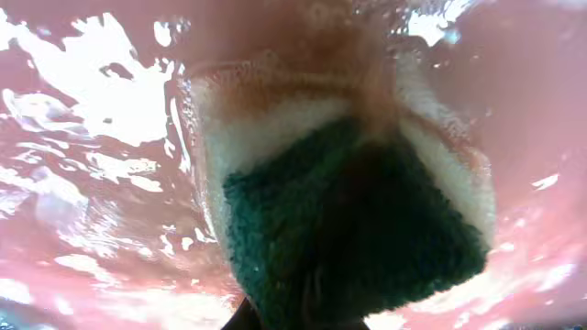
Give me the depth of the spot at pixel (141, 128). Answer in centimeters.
6.4
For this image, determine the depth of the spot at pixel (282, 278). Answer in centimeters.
6.5
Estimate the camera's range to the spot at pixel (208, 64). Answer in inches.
2.2
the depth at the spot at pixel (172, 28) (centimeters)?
5.2
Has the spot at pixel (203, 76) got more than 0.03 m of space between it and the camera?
yes
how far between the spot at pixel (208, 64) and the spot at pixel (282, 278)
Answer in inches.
1.8
